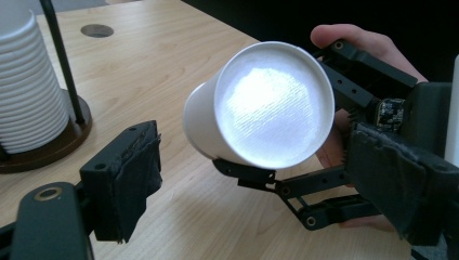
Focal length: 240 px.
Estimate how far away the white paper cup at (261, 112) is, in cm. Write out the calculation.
True size: about 5.9 cm
Endpoints: (223, 66), (303, 161)
Apparent size = sqrt((303 - 223)^2 + (161 - 66)^2) = 124 px
Depth = focal length * true size / apparent size = 240 * 5.9 / 124 = 11.4 cm
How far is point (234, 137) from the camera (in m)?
0.11
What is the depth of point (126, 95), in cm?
29.2
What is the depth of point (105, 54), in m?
0.34
